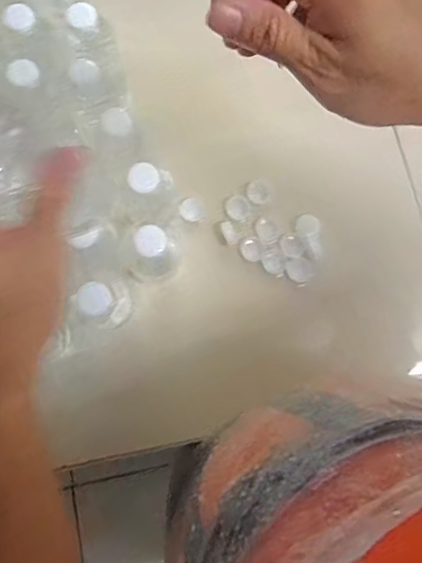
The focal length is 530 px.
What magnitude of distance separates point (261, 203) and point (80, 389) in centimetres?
29.8

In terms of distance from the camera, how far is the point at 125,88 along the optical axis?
1.956 ft

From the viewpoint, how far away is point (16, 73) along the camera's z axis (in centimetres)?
44.5

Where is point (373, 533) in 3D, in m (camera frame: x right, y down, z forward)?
(0.081, 0.122, 0.299)

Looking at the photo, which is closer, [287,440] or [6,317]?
[6,317]

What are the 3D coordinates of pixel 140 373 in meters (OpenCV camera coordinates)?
(-0.086, 0.104, 0.663)

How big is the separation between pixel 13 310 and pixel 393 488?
0.221 m

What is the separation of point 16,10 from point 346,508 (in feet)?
1.518

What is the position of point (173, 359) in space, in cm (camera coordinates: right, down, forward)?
(-4.7, 9.0, 68.0)

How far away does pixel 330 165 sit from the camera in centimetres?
66.8

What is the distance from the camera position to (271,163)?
68.8 centimetres

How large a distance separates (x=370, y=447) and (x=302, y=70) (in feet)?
0.744

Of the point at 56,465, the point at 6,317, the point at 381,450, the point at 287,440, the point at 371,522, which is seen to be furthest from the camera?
the point at 56,465

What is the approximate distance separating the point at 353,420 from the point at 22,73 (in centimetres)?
38.8

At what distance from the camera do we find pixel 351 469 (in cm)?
33.5

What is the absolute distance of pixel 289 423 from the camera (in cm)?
39.3

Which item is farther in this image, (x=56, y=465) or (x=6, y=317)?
(x=56, y=465)

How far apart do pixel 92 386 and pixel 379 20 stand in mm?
518

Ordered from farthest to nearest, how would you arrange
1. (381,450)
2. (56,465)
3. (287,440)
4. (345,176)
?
(345,176) > (56,465) > (287,440) > (381,450)

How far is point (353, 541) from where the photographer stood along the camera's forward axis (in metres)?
0.300

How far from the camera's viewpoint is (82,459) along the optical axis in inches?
24.56

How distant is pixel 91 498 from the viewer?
1424 mm

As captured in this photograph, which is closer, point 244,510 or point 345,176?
point 244,510
